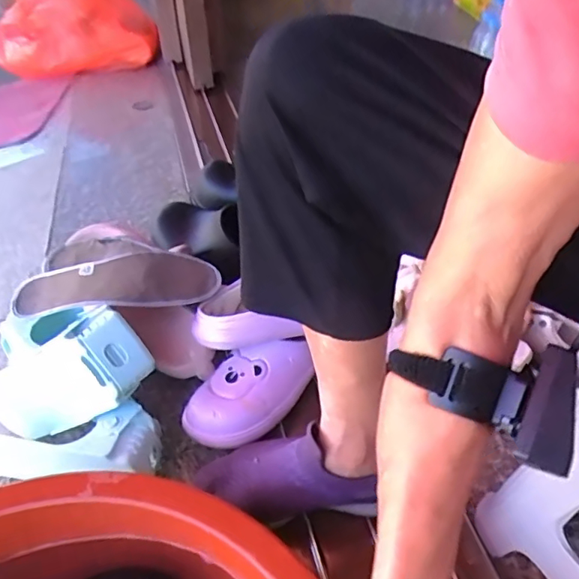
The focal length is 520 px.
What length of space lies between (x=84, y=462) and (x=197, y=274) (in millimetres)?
251

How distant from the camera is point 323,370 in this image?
0.476 meters

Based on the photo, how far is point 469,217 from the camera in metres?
0.274

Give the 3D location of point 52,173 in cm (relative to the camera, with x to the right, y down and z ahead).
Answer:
(-54.1, -26.4, 118.0)

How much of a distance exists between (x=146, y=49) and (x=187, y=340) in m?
1.271

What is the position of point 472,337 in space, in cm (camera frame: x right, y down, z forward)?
(10.5, 2.8, 29.7)

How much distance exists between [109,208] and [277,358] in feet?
2.093

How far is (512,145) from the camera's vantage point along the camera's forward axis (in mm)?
234

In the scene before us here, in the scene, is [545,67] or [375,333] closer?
[545,67]

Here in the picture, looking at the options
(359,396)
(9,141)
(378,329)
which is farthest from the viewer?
(9,141)

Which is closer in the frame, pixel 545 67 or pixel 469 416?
pixel 545 67

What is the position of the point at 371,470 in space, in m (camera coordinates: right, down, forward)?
(0.082, 0.181, 0.515)

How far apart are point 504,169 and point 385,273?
0.539 feet

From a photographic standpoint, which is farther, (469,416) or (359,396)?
(359,396)

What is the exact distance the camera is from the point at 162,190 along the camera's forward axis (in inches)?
45.21

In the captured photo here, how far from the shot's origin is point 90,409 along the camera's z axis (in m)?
0.576

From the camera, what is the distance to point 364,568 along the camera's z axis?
0.704 m

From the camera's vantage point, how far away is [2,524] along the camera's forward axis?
470 mm

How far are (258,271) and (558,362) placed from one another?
0.216 metres

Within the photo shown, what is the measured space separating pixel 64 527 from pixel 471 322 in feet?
1.417

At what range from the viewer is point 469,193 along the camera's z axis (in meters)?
0.267

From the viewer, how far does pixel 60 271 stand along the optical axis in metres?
0.646

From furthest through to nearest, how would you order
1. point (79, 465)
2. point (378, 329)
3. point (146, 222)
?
point (146, 222), point (79, 465), point (378, 329)
